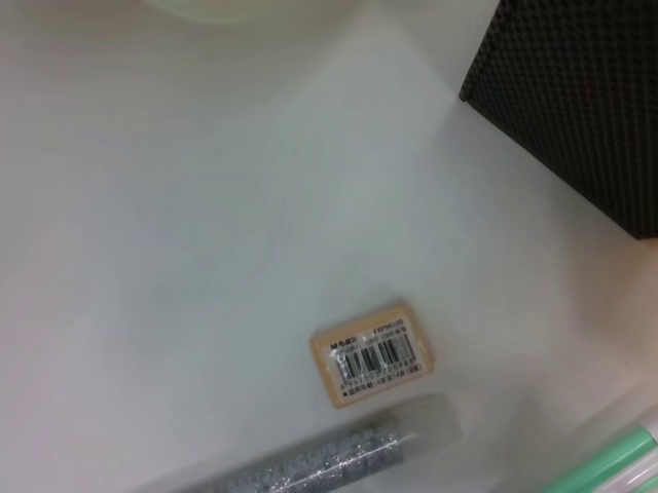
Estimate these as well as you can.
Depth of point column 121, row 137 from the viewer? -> 20.2 centimetres
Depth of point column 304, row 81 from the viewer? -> 20.0 centimetres
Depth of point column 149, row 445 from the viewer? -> 19.5 centimetres
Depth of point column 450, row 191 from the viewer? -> 19.4 centimetres
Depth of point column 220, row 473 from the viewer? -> 19.2 centimetres
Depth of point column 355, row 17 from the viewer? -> 20.0 centimetres
